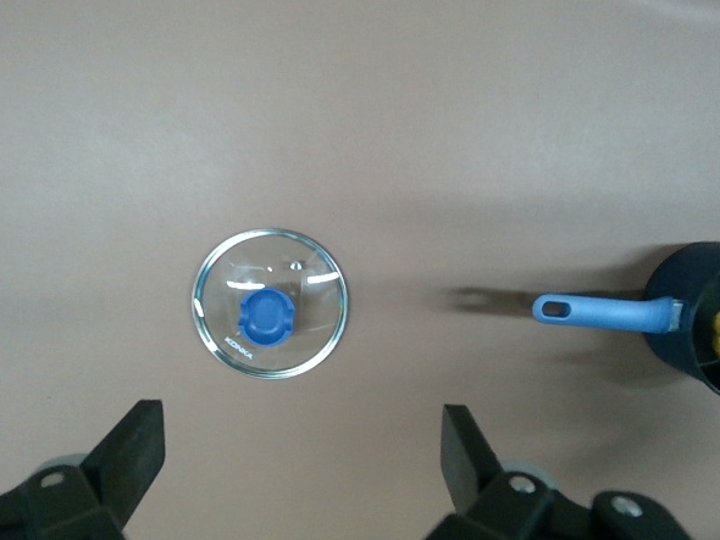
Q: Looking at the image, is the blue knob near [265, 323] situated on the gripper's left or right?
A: left
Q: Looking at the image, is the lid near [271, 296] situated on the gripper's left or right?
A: left
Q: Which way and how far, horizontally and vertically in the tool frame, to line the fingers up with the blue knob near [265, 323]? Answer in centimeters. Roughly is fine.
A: left by 6 centimeters, down by 4 centimeters
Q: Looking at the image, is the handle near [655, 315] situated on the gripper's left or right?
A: right
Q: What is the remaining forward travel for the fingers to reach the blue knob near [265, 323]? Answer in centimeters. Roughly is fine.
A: 32 centimeters
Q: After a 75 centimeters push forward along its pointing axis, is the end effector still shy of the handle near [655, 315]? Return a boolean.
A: false
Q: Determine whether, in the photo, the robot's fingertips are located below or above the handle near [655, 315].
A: below
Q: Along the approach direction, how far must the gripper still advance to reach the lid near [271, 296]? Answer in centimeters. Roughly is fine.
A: 32 centimeters
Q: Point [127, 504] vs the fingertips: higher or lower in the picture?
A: lower
